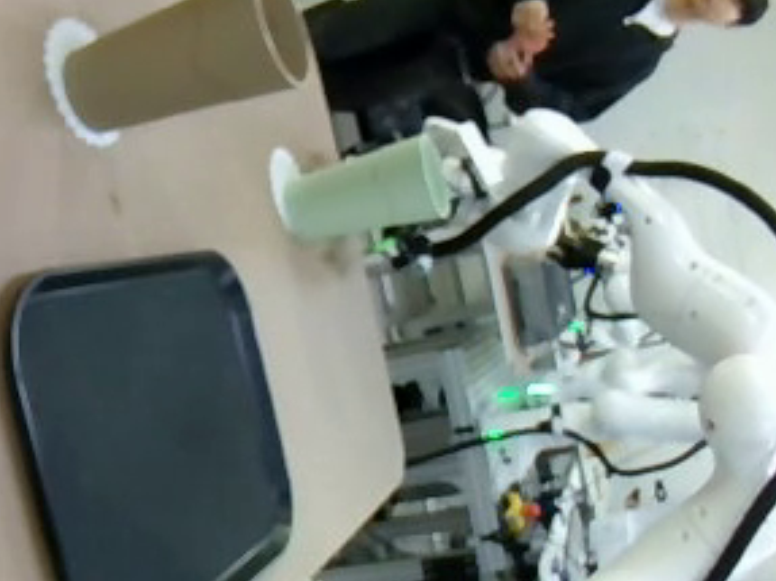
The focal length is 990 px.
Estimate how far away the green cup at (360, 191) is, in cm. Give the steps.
Real span: about 7.6 cm
Opposite edges: (358, 157), (364, 229)
Span in the image = sqrt((364 - 358)^2 + (229 - 157)^2) = 72 px
Depth = focal length * real span / span in the image = 990 * 7.6 / 72 = 104.5 cm
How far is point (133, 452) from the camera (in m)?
0.662
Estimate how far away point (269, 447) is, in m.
0.860
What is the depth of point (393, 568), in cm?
294.3
